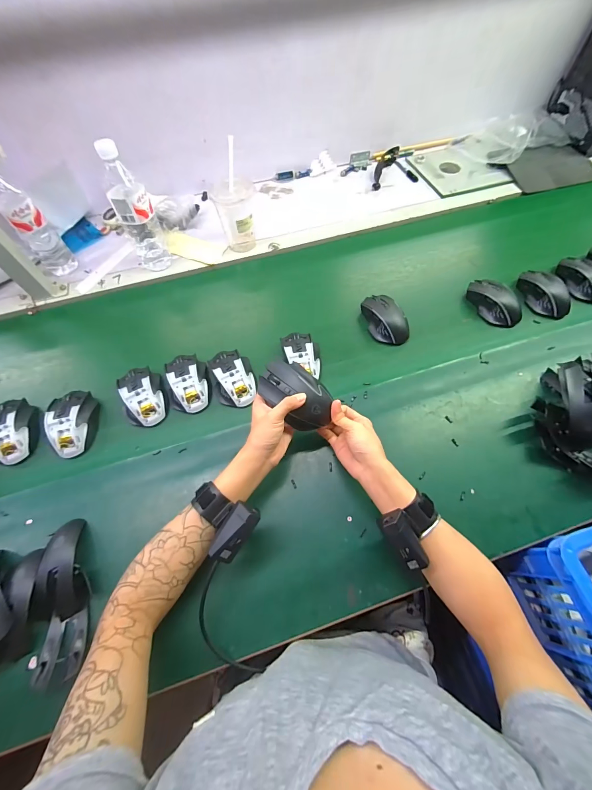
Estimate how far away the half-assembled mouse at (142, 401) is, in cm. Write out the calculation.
Edges: (134, 368), (151, 427)
Actual span ~ 10.7 cm
Apparent span = sqrt((151 - 134)**2 + (427 - 368)**2) = 61 px
Focal length ~ 310 px
Depth = focal length * actual span / apparent span = 310 * 10.7 / 61 = 54.4 cm
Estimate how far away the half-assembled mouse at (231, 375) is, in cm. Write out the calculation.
Edges: (234, 350), (234, 407)
Actual span ~ 10.3 cm
Apparent span = 407 - 350 = 57 px
Depth = focal length * actual span / apparent span = 310 * 10.3 / 57 = 56.0 cm
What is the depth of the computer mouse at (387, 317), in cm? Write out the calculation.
Edges: (385, 295), (385, 344)
Actual span ~ 9.6 cm
Apparent span = 344 - 295 = 49 px
Depth = focal length * actual span / apparent span = 310 * 9.6 / 49 = 60.7 cm
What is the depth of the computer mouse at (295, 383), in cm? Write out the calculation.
Edges: (266, 367), (328, 426)
Actual span ~ 12.2 cm
Apparent span = sqrt((328 - 266)**2 + (426 - 367)**2) = 86 px
Depth = focal length * actual span / apparent span = 310 * 12.2 / 86 = 44.0 cm
